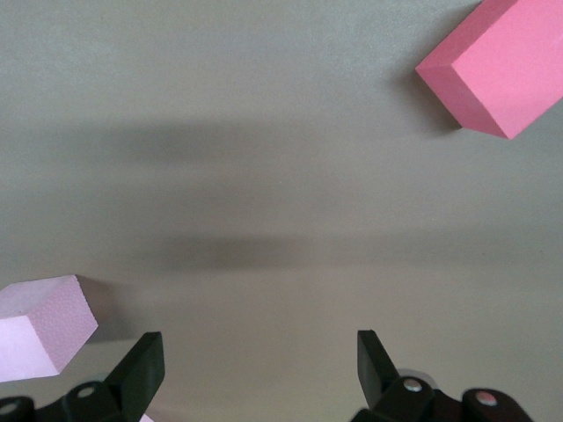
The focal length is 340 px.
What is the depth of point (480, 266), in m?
0.289
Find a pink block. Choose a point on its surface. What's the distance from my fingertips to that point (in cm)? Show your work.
Where the fingertips would meet: pixel (261, 336), depth ~ 16.4 cm
Pink block: pixel (47, 321), depth ~ 26.7 cm
Ahead = object depth - fingertip depth = 26.7 - 16.4 = 10.3 cm
Right of the fingertips ~ -17.6 cm
Down from the fingertips ~ 2.7 cm
Total distance = sqrt(ahead**2 + right**2 + down**2) = sqrt(10.3**2 + (-17.6)**2 + 2.7**2) = 20.6 cm
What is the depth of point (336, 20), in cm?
22.7
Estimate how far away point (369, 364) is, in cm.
12.8
